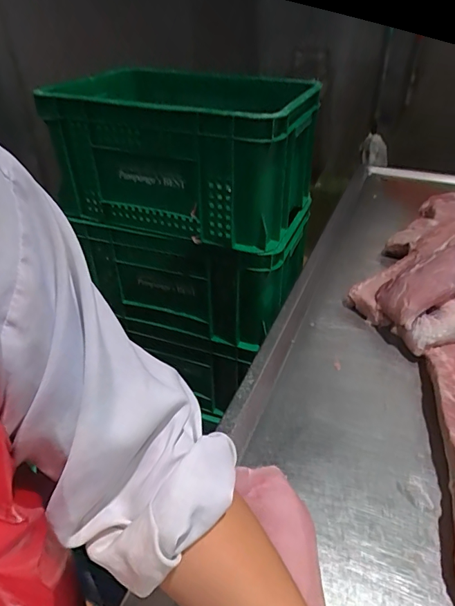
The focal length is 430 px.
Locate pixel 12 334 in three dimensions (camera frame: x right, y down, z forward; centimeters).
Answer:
(-11.9, 1.7, 23.5)

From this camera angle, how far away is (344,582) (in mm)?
509

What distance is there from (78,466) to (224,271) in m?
0.64

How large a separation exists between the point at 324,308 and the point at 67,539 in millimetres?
774

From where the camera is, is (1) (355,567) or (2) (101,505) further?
(1) (355,567)

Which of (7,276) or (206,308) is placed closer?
(7,276)

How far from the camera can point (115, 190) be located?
2.895 feet

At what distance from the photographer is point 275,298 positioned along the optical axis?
93.7 centimetres

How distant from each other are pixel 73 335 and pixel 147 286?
0.75 m

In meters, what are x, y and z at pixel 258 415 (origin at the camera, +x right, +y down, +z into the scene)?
(0.053, 0.191, 0.717)

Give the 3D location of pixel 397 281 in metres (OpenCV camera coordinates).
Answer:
(0.365, -0.047, 0.912)

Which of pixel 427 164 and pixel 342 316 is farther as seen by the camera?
pixel 427 164

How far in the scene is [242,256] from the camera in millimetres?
856

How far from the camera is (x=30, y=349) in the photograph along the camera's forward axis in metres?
0.24

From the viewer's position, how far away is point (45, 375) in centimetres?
25.9

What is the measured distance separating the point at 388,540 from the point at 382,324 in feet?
1.55

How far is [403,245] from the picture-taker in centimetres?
118.7

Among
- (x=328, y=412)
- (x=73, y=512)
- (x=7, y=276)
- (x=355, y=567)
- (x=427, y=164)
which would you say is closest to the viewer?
(x=7, y=276)

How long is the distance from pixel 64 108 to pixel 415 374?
0.86 metres

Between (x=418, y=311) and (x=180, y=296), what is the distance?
509 mm

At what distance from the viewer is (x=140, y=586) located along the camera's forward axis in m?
0.30

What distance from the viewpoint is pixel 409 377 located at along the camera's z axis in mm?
815

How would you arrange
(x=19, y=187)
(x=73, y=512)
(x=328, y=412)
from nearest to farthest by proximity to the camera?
(x=19, y=187) < (x=73, y=512) < (x=328, y=412)
